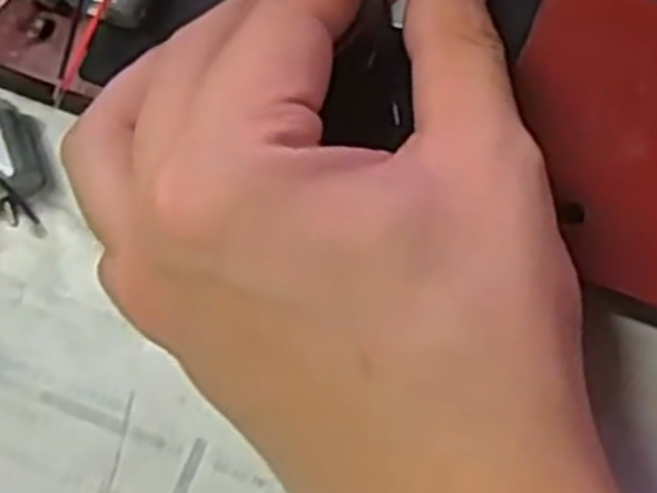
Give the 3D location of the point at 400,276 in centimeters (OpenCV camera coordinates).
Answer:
(1.2, 0.5, 16.5)

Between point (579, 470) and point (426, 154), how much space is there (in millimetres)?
63

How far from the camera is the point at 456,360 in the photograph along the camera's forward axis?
0.163 metres

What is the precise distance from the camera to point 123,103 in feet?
0.712

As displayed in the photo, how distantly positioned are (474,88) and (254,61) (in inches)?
1.81

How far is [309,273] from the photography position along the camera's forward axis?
0.164 meters

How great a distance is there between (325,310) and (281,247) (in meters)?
0.013

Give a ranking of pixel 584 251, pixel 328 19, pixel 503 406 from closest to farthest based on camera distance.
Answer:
1. pixel 503 406
2. pixel 328 19
3. pixel 584 251

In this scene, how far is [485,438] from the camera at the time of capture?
0.163 metres

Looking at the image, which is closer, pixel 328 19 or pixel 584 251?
pixel 328 19

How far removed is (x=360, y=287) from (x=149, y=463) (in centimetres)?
11.0

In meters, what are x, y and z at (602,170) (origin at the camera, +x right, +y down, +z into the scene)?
(0.063, -0.017, 0.219)

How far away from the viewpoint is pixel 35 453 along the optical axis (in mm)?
258

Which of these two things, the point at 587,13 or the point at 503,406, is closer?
the point at 503,406

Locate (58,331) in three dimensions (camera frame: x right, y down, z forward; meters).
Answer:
(-0.067, 0.021, 0.263)

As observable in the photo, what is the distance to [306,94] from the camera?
0.180 metres

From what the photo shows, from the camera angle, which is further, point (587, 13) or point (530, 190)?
point (587, 13)

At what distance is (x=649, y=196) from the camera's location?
0.216m

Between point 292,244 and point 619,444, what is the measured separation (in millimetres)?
111

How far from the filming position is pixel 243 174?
0.166m

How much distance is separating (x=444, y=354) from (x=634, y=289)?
0.070 metres

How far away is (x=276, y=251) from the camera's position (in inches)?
6.50

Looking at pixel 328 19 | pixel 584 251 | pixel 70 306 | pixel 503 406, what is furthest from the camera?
pixel 70 306
